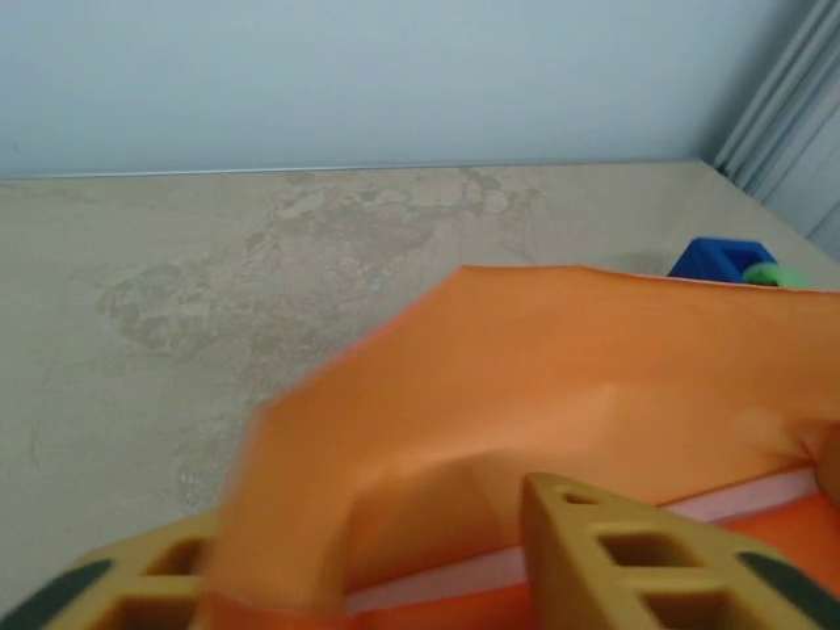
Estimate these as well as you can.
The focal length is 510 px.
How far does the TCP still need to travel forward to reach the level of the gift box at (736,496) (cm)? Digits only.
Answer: 1.8
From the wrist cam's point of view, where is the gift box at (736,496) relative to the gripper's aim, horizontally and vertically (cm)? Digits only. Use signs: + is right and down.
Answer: (7.4, 1.8)
